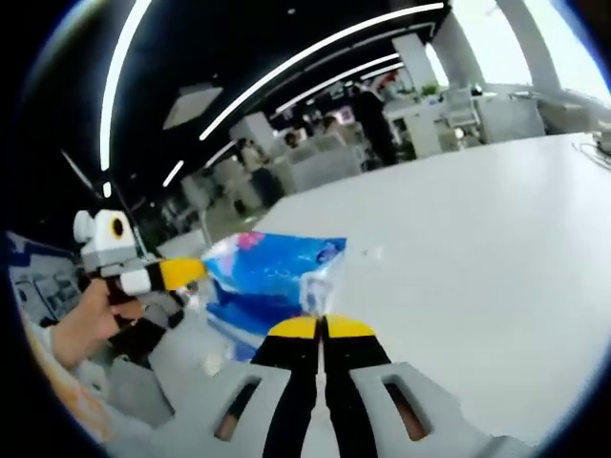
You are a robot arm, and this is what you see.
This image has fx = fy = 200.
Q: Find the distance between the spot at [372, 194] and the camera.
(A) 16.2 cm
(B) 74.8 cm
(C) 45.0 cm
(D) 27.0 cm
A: B
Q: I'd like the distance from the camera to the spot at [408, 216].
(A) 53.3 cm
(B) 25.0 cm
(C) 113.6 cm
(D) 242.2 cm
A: A
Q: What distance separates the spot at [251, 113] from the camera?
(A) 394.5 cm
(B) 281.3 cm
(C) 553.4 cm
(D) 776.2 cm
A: A
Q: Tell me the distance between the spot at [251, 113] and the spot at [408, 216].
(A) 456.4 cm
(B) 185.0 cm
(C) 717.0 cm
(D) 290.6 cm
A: A
